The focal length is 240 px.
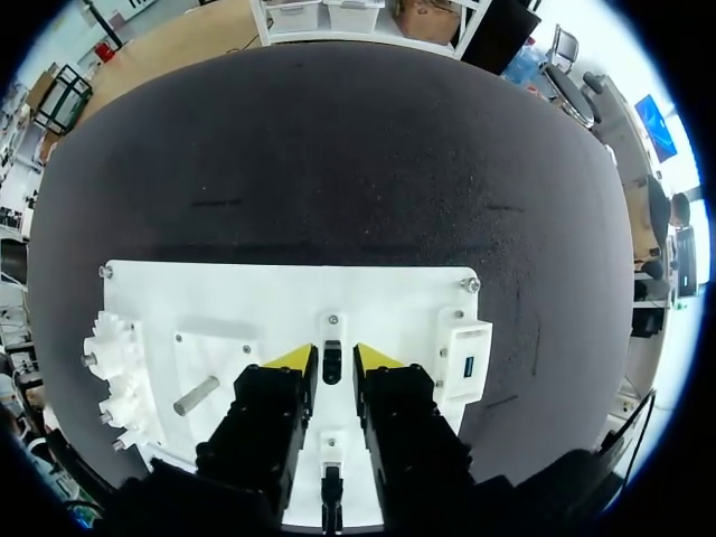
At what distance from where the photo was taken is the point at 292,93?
14.9 centimetres

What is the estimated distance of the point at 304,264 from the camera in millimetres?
140

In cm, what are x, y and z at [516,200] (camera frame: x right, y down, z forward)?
(13.9, -4.9, 15.1)

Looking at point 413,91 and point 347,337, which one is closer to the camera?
point 347,337

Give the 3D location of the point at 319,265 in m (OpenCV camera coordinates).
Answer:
(-0.015, 0.003, 0.140)

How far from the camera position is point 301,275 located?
0.13 metres

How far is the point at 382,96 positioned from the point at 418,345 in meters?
0.18

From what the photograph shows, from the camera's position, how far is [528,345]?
0.14 meters

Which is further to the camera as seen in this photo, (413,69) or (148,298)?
(413,69)

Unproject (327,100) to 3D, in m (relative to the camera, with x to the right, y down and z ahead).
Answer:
(-0.014, -0.123, 0.150)

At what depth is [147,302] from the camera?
125mm

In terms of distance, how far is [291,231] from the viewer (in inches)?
5.55

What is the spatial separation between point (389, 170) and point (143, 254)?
0.634 feet

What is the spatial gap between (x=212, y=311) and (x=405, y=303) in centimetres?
11.7

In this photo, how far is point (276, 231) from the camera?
0.461ft

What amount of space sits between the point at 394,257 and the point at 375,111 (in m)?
0.11

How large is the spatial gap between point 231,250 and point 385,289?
0.322 ft

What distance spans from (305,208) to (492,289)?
0.456 ft

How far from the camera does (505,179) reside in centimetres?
15.2

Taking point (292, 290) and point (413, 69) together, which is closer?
point (292, 290)

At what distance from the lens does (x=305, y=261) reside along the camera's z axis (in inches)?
5.51
